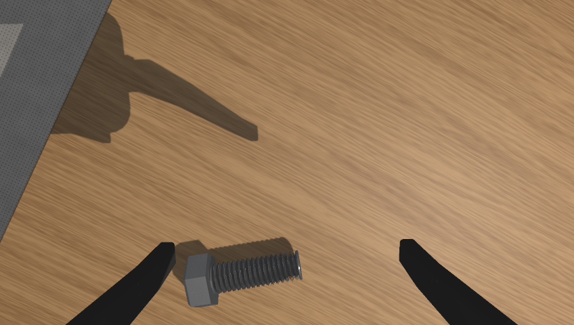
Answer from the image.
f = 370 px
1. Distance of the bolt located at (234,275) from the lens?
Around 23.5 cm.
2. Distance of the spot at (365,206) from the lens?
Around 25.4 cm.
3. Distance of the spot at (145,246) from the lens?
Around 25.6 cm.
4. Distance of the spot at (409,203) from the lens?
Around 25.4 cm.
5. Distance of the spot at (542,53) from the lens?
Around 24.3 cm.
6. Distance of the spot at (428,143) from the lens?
Around 24.9 cm.
